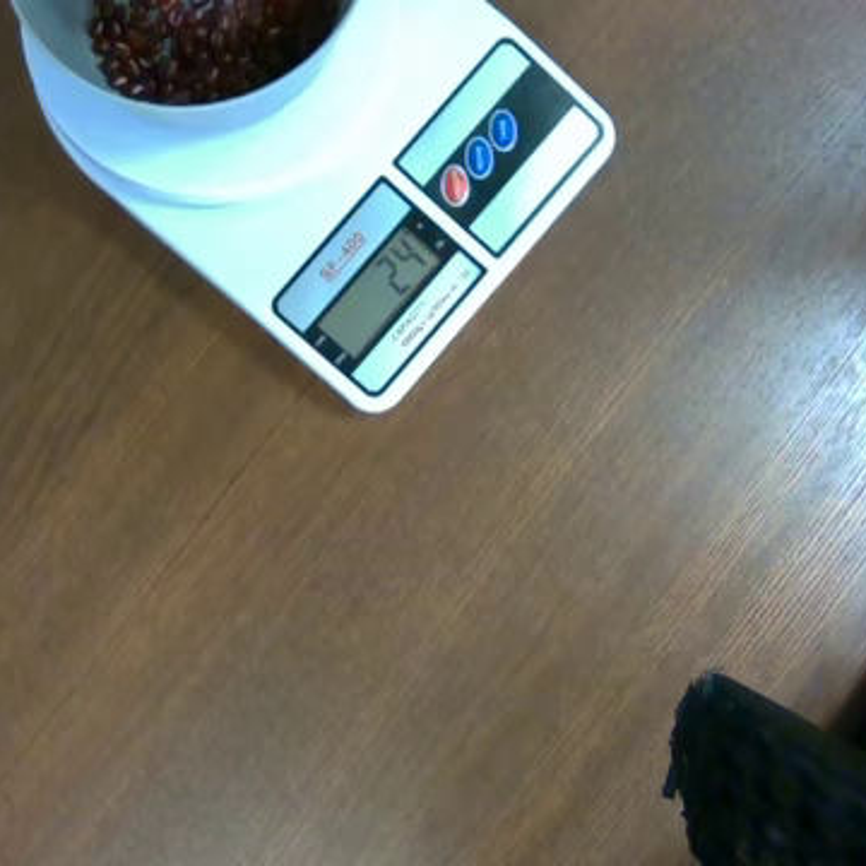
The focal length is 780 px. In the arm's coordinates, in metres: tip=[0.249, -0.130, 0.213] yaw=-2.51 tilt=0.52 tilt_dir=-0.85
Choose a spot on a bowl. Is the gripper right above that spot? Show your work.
Bowl: at (63, 34)
Going straight down, the gripper lands at: (346, 550)
Offset right in the image ≈ -0.097 m
Offset up in the image ≈ 0.177 m
Image right, in the arm's axes = (cos(yaw), sin(yaw)) = (cos(-2.51), sin(-2.51)) = (-0.807, -0.590)
Image up, in the arm's axes = (-sin(yaw), cos(yaw)) = (0.590, -0.807)
Move = offset right * image right + offset up * image up = -0.097 * (-0.807, -0.590) + 0.177 * (0.590, -0.807) = (0.183, -0.086) m
Target = tip + move = (0.249, -0.130) + (0.183, -0.086) = (0.432, -0.216) m
Distance to move = sqrt(0.183^2 + (-0.086)^2) = 0.202 m
Lined up (within 0.02 m)? 0.202 >= 0.02, so no
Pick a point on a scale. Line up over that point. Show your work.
Scale: at (357, 212)
Going straight down, the gripper lands at: (346, 550)
Offset right in the image ≈ 0.003 m
Offset up in the image ≈ 0.131 m
Image right, in the arm's axes = (cos(yaw), sin(yaw)) = (cos(-2.51), sin(-2.51)) = (-0.807, -0.590)
Image up, in the arm's axes = (-sin(yaw), cos(yaw)) = (0.590, -0.807)
Move = offset right * image right + offset up * image up = 0.003 * (-0.807, -0.590) + 0.131 * (0.590, -0.807) = (0.075, -0.107) m
Target = tip + move = (0.249, -0.130) + (0.075, -0.107) = (0.324, -0.237) m
Distance to move = sqrt(0.075^2 + (-0.107)^2) = 0.131 m
Already lined up (within 0.02 m)? 0.131 >= 0.02, so no
